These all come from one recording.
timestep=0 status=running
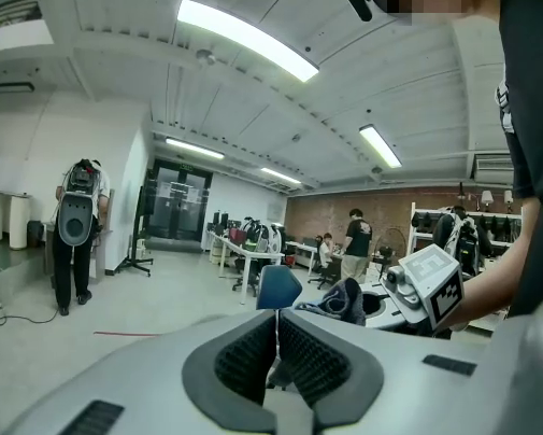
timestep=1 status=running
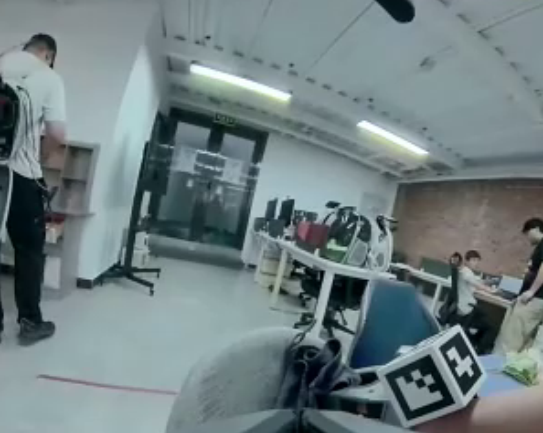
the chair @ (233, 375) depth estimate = 0.27 meters
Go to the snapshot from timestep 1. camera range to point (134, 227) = 2.92 meters
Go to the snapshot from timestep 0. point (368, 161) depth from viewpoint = 3.41 meters
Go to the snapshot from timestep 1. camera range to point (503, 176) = 3.60 meters
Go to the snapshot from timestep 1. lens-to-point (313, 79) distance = 3.76 meters
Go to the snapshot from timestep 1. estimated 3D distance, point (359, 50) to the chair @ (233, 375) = 3.45 meters
